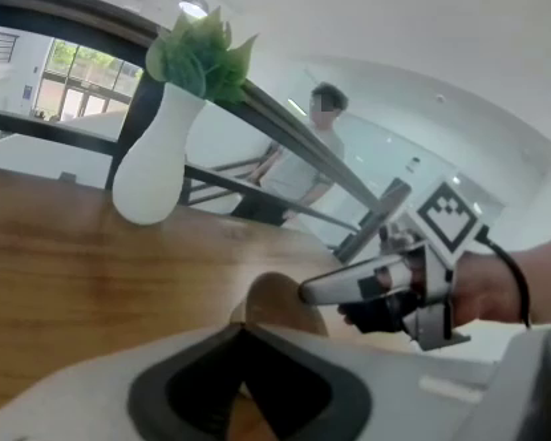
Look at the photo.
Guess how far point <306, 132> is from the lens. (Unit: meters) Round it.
0.57 m.
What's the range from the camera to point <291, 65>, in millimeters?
2842 mm.
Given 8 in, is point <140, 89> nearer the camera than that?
No.
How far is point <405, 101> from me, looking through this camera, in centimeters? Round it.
306 cm.
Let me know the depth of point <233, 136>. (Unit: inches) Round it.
80 in.
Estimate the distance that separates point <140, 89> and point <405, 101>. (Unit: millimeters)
4223 mm.
